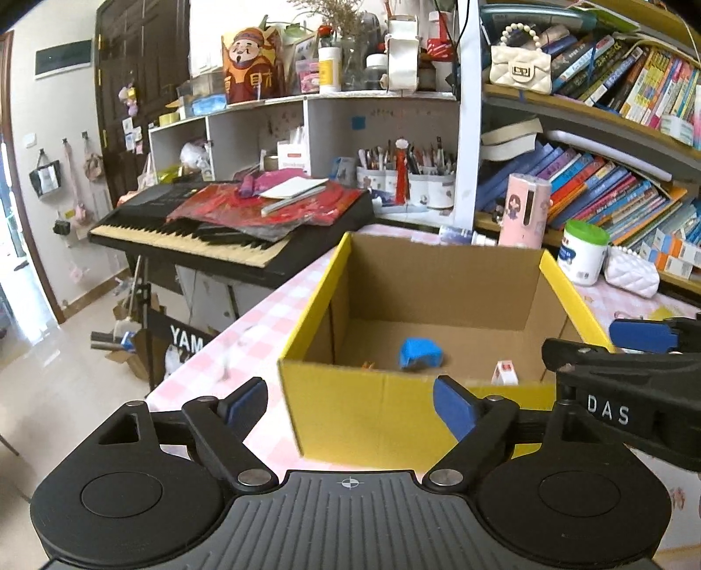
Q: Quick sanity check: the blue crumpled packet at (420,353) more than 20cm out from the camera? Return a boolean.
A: true
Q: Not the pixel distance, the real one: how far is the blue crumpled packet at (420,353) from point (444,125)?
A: 75.1cm
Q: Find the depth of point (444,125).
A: 80.2cm
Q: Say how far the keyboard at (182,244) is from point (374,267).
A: 48.7cm
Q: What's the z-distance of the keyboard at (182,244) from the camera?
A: 64.4cm
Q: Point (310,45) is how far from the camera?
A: 76.8cm
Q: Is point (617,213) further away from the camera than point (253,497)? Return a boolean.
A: true
